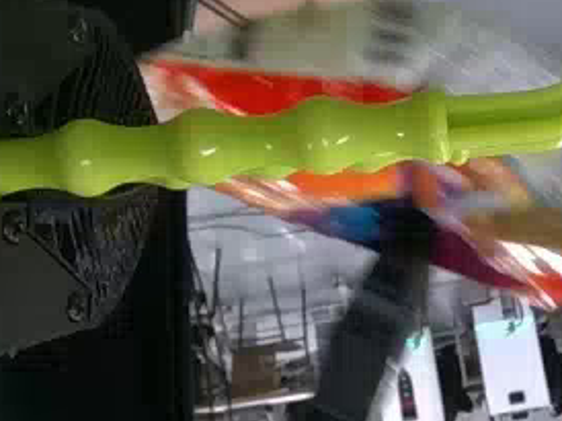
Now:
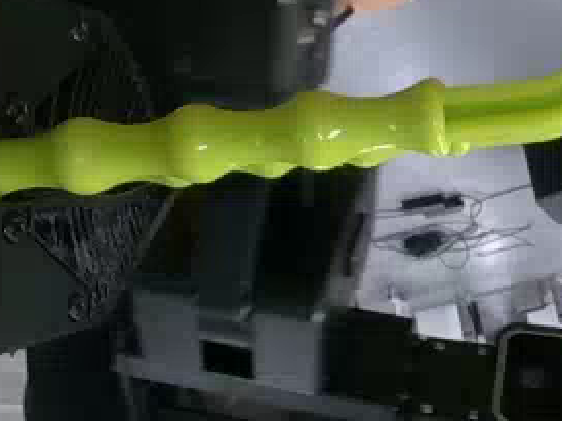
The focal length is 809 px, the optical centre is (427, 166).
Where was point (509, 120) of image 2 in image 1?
moved
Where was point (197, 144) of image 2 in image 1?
moved
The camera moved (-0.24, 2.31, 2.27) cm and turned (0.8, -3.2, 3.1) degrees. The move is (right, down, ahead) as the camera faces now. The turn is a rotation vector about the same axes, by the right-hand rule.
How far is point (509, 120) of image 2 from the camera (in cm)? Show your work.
Match in image 1: it moved, so can't triangulate
Estimated depth ≈ 14.5 cm
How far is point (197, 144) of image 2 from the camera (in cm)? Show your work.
Match in image 1: it moved, so can't triangulate
Estimated depth ≈ 13.1 cm
